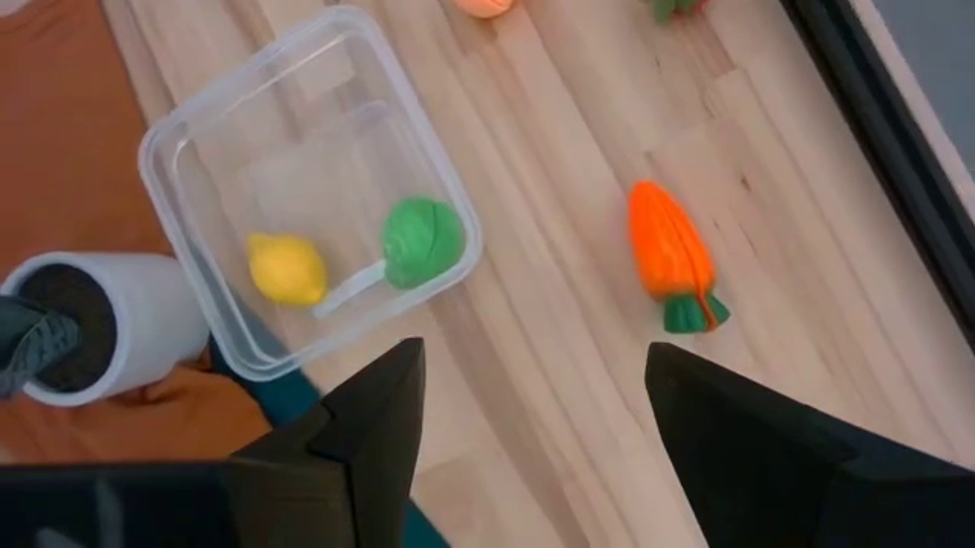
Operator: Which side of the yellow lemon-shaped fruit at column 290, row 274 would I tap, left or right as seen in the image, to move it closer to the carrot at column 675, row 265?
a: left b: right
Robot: a
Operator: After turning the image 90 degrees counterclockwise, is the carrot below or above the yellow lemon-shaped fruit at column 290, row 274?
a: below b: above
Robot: b
